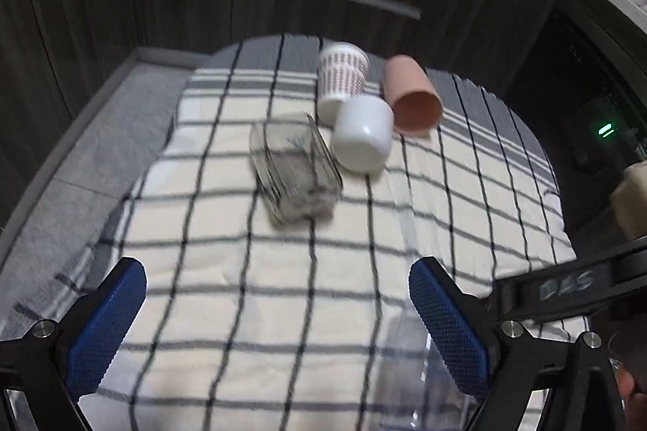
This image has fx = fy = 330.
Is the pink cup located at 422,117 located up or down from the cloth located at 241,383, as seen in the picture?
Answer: Up.
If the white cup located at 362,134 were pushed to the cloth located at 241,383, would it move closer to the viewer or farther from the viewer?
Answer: Closer.
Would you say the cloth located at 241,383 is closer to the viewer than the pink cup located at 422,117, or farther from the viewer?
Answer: Closer.
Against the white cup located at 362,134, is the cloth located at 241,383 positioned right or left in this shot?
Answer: Left.
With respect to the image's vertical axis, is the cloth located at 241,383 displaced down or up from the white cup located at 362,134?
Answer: Down.
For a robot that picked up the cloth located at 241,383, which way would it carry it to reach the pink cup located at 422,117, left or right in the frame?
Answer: Right.
